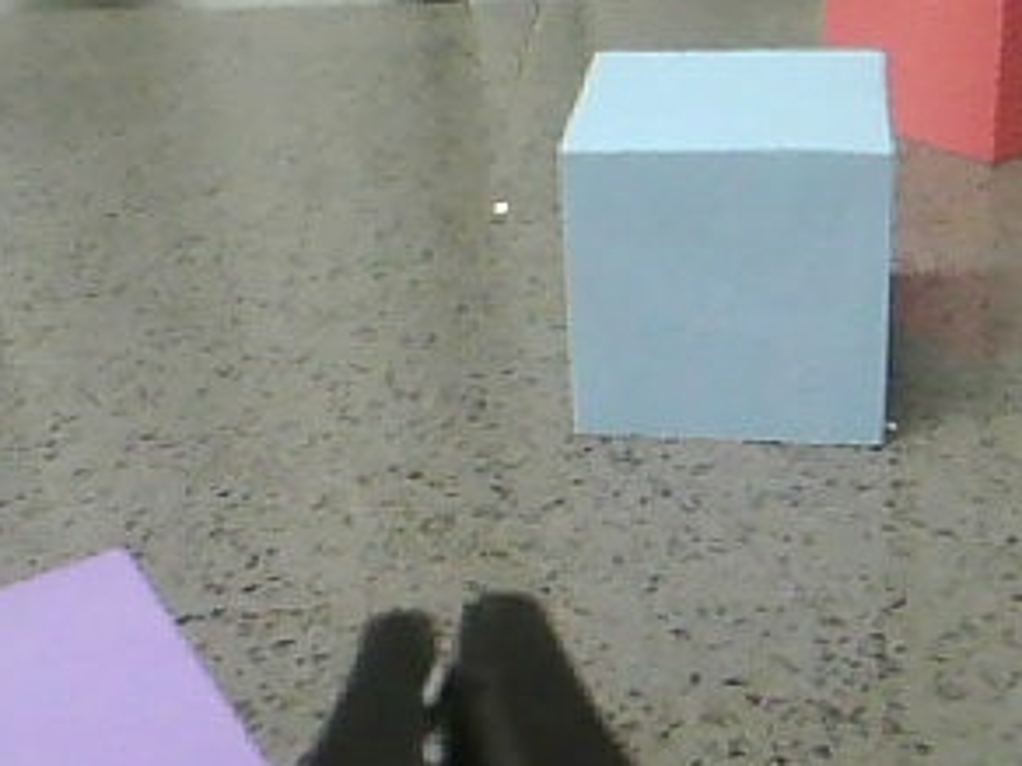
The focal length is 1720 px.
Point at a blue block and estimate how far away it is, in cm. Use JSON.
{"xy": [729, 180], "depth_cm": 31.5}
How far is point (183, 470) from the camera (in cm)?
33.8
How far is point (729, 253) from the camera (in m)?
0.320
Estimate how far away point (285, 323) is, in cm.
39.6
